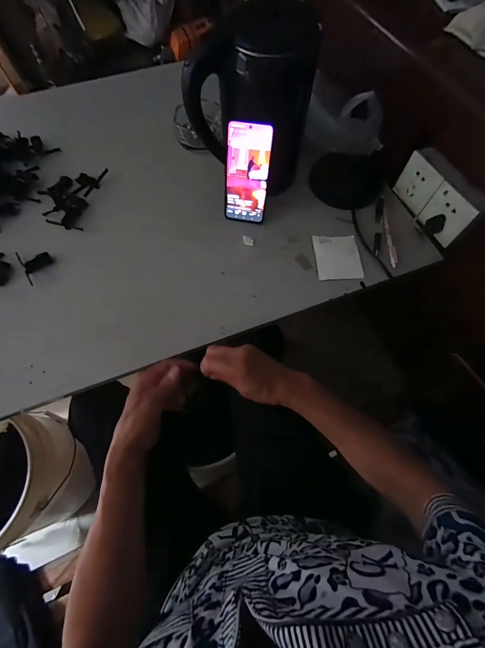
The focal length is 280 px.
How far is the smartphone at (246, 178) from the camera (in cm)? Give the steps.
Opposite edges: (252, 122), (241, 220)
True size parallel to the image plane ≈ 17.3 cm
Apparent size = √((252 − 241)² + (220 − 122)²) = 99 px
Depth = focal length × true size / apparent size = 280 × 17.3 / 99 = 48.9 cm
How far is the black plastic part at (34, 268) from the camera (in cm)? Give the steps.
Opposite edges: (17, 259), (55, 259)
True size parallel to the image plane ≈ 6.8 cm
Apparent size = 55 − 17 = 38 px
Depth = focal length × true size / apparent size = 280 × 6.8 / 38 = 50.1 cm
